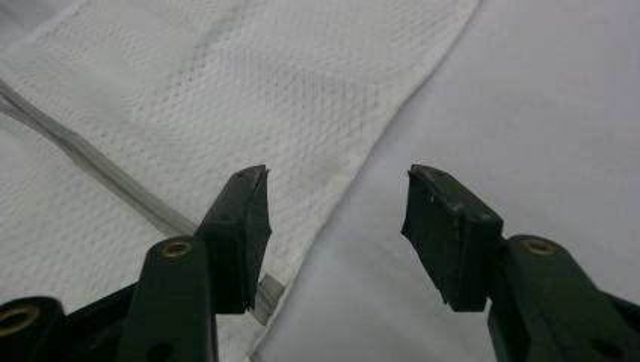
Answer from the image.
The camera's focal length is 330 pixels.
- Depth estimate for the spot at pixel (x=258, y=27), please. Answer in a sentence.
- From the viewpoint of this photo, the spot at pixel (x=258, y=27) is 22.2 centimeters away.
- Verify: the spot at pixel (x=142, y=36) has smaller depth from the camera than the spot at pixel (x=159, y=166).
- no
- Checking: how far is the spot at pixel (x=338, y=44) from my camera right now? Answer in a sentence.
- The spot at pixel (x=338, y=44) has a depth from the camera of 20.3 centimeters.
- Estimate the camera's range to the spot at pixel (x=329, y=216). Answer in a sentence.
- Relative to the camera, the spot at pixel (x=329, y=216) sits at a depth of 15.5 centimeters.
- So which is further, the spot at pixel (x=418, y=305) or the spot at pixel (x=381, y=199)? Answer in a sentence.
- Of the spot at pixel (x=418, y=305) and the spot at pixel (x=381, y=199), the one farther from the camera is the spot at pixel (x=381, y=199).
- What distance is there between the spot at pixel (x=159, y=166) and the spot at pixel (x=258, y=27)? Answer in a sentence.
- Measured in 3D, the distance from the spot at pixel (x=159, y=166) to the spot at pixel (x=258, y=27) is 11.5 centimeters.
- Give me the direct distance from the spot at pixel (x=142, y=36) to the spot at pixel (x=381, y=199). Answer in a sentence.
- Taking depth into account, the spot at pixel (x=142, y=36) and the spot at pixel (x=381, y=199) are 21.5 centimeters apart.
